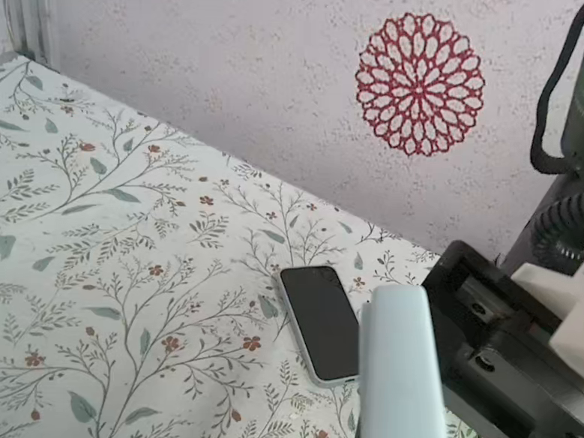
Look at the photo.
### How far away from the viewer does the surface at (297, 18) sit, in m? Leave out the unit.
0.688

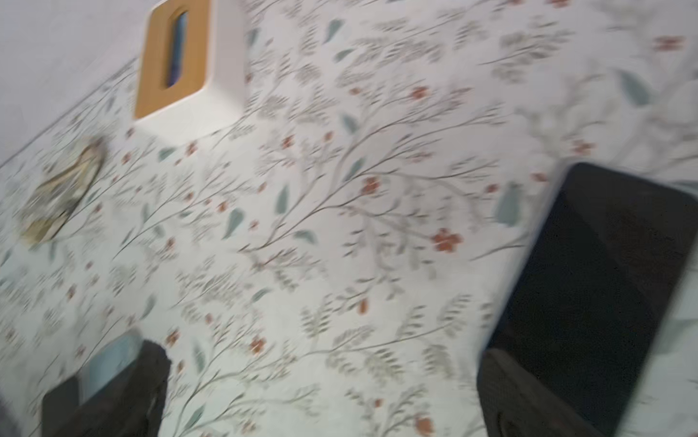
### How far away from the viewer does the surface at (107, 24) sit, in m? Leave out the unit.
0.476

